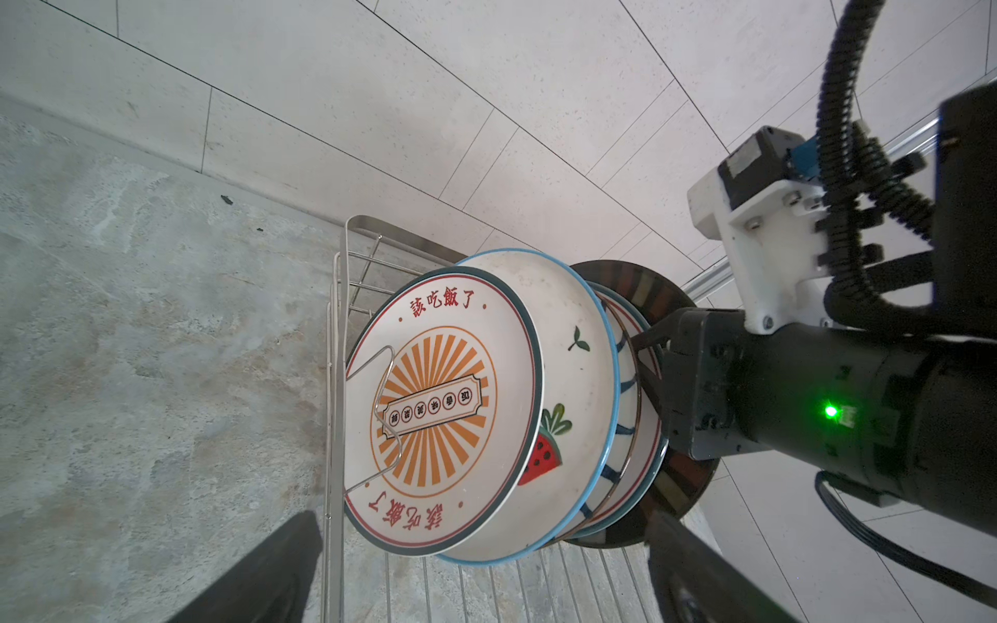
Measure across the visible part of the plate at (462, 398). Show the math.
Physical size ~ 17.7 cm
Edges: (443, 268), (443, 550)
Apparent size = 550 - 268 = 282 px
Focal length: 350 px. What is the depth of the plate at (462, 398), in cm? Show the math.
Distance = focal length * physical size / apparent size = 350 * 17.7 / 282 = 22.0 cm
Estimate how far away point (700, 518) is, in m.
0.58
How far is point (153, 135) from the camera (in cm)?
32.9
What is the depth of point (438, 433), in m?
0.23
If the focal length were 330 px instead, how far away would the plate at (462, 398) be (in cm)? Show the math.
Distance = focal length * physical size / apparent size = 330 * 17.7 / 282 = 20.7 cm
